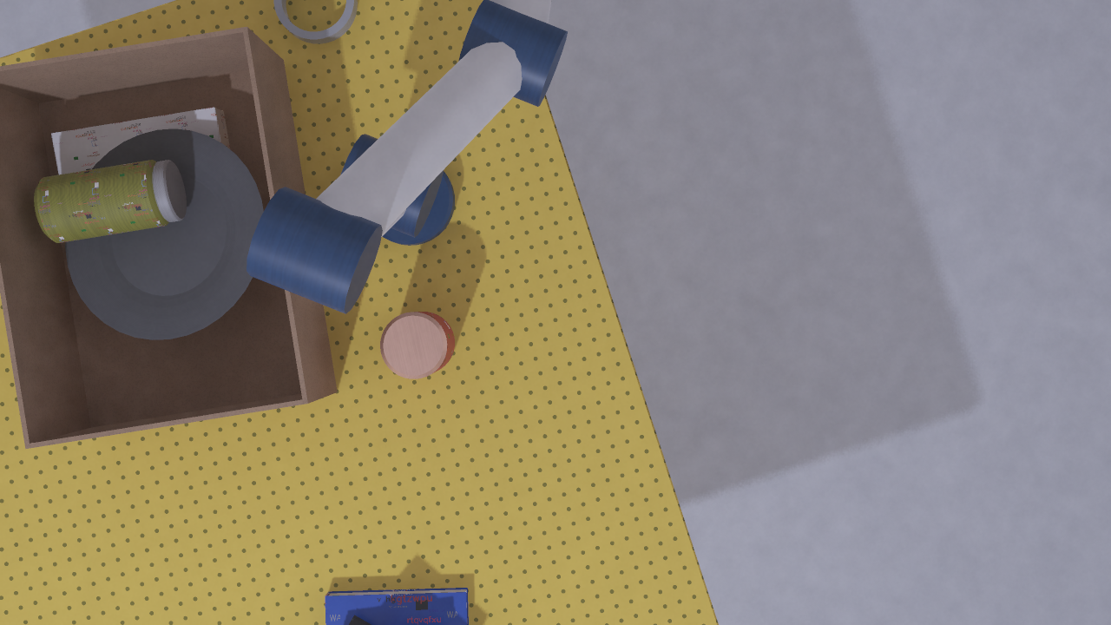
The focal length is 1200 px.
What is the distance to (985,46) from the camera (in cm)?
237.2

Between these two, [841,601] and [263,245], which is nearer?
[263,245]

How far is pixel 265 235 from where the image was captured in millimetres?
977

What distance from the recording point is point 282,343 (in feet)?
4.673

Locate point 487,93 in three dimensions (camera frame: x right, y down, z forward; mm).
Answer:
(-64, -207, 1134)

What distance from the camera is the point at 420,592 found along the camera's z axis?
1419 mm

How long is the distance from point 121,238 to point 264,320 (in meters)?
0.186

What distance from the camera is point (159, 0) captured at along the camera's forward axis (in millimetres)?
2371

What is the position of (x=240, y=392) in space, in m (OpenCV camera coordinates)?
(-0.374, 0.095, 1.425)

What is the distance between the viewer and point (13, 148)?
1334 mm

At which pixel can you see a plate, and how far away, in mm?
(174, 256), 1366 mm

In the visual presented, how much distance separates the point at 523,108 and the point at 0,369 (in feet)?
2.283

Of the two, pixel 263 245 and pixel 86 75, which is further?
pixel 86 75

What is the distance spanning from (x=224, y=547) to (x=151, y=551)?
0.285 feet

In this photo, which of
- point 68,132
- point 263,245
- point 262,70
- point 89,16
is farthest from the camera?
point 89,16

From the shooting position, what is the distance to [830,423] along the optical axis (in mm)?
2375

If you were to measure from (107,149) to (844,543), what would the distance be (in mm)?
1608

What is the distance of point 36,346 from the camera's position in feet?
4.306
